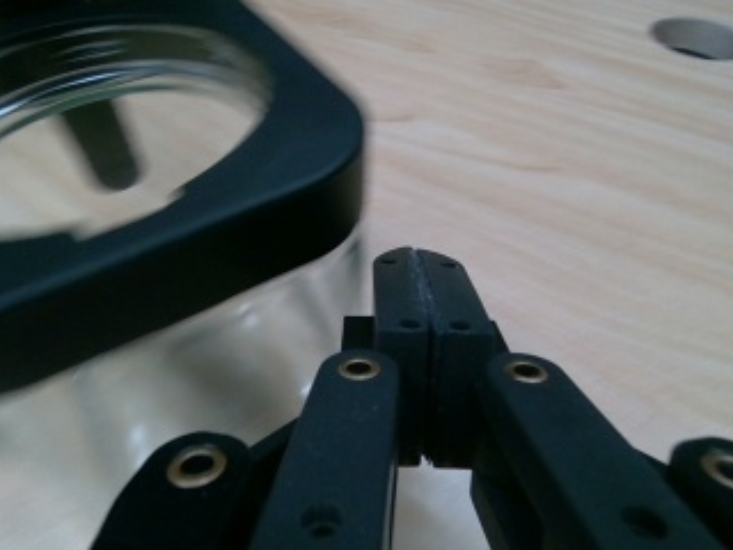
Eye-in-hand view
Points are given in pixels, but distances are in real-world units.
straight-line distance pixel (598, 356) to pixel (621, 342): 1.0 cm
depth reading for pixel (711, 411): 13.5 cm
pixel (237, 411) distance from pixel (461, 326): 8.1 cm
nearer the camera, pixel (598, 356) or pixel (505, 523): pixel (505, 523)
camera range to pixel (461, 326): 8.2 cm
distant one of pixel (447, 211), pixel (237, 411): pixel (447, 211)
